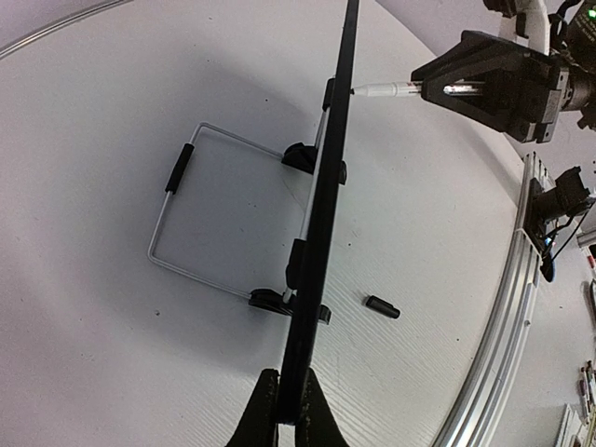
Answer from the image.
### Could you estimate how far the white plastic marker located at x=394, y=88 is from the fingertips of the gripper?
0.177 m.

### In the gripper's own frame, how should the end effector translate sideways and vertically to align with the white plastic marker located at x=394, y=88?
Right by 0.067 m / up by 0.082 m.

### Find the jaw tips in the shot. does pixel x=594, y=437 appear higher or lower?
Lower.

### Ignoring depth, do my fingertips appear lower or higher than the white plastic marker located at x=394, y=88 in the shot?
Lower.

